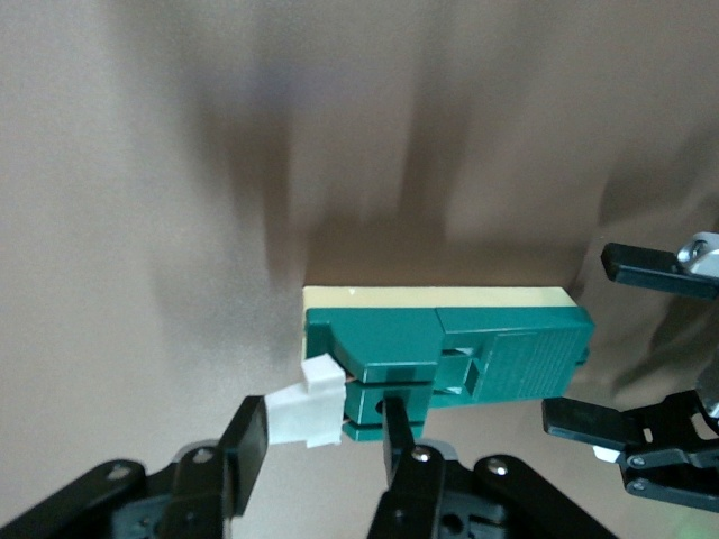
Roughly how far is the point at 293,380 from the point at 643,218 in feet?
0.563

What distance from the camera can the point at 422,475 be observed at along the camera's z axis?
0.105 meters

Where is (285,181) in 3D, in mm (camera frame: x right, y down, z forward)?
(-28, -32, 157)

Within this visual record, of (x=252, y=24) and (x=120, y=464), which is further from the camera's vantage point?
(x=252, y=24)

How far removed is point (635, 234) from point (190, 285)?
0.624 feet

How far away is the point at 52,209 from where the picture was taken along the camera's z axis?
0.151m

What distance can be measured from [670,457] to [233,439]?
0.151m

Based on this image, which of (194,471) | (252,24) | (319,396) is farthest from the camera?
(319,396)

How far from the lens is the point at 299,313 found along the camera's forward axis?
187 mm

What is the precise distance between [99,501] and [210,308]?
9.0cm

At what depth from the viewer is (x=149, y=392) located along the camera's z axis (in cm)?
19.9

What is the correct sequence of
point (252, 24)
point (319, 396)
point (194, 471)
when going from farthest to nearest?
point (319, 396)
point (252, 24)
point (194, 471)

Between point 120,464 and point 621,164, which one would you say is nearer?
point 120,464

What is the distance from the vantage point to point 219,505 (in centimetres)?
9.0

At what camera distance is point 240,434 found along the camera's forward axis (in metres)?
0.121

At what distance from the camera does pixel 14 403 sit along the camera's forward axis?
193mm

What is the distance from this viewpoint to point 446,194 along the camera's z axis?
0.167 meters

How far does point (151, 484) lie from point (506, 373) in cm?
13.4

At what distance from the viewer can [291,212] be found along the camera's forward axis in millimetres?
163

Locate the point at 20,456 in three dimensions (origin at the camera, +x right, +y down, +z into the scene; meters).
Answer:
(-0.166, 0.090, 0.209)

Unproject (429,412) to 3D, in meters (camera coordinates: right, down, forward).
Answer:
(0.036, 0.075, 0.231)

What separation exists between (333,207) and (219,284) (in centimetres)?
5.6

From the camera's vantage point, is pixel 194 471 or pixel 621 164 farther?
pixel 621 164
